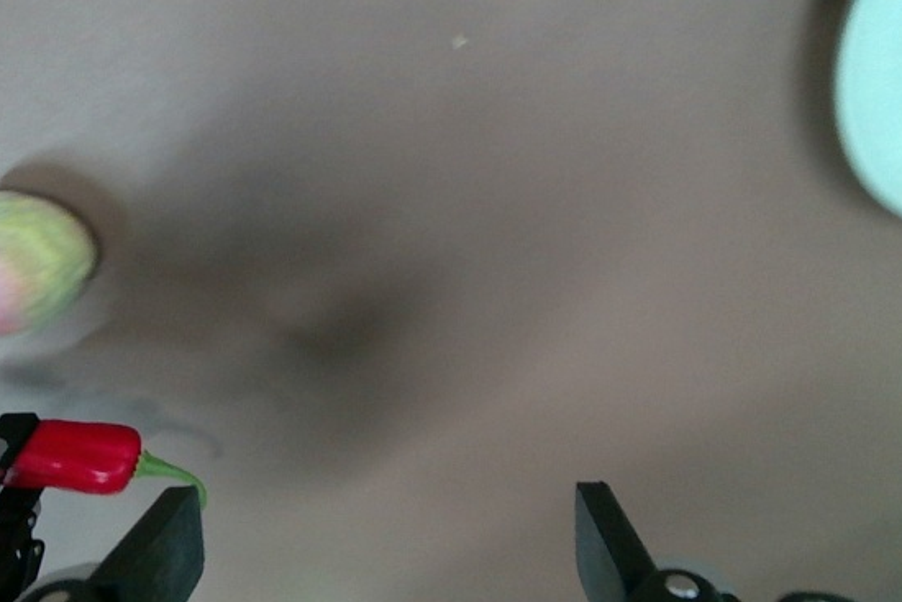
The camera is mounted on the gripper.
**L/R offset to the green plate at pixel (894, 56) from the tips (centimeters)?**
right: 23.7 centimetres

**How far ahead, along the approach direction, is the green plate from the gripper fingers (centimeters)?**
15.6 centimetres

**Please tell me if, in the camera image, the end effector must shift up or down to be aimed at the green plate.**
up

